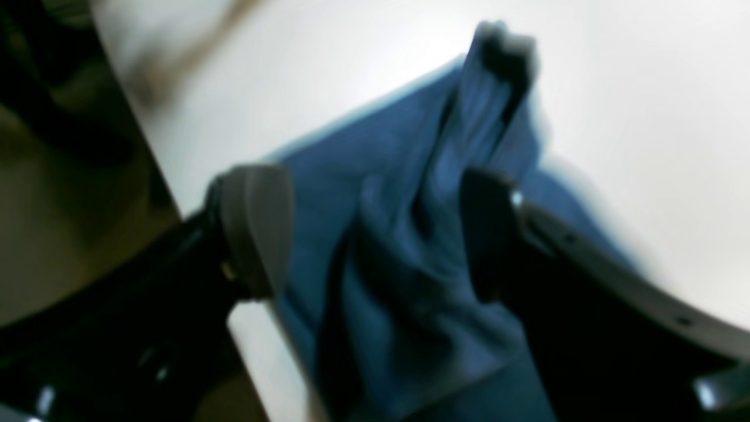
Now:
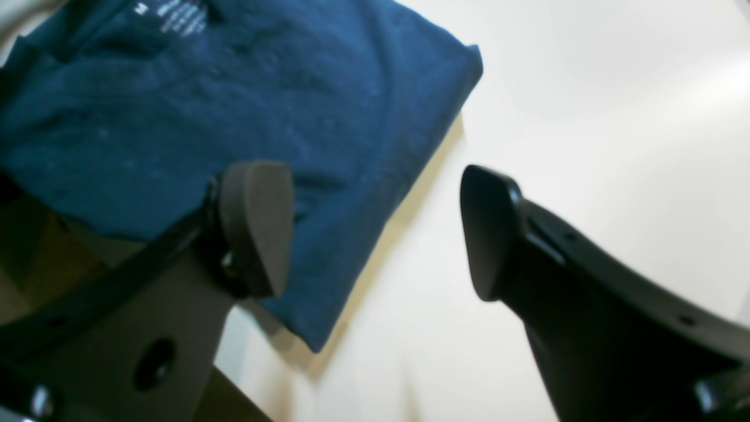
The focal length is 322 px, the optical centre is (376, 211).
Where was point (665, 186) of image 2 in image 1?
out of view
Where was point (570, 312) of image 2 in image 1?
on the gripper
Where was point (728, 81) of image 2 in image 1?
out of view
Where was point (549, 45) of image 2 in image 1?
[706, 222]
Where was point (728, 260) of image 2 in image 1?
out of view
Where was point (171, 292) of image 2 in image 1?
on the gripper
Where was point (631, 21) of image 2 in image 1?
out of view
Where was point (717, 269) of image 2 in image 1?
out of view
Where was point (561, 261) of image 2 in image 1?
on the gripper
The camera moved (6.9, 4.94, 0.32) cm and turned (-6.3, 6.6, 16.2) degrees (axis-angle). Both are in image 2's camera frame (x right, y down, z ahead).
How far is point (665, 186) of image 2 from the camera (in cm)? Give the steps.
Match in image 1: out of view, so can't triangulate
Depth by eye ≈ 26.0 cm
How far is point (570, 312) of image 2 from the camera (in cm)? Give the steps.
Match in image 1: it moves with the camera, so can't triangulate
Depth by eye ≈ 6.4 cm
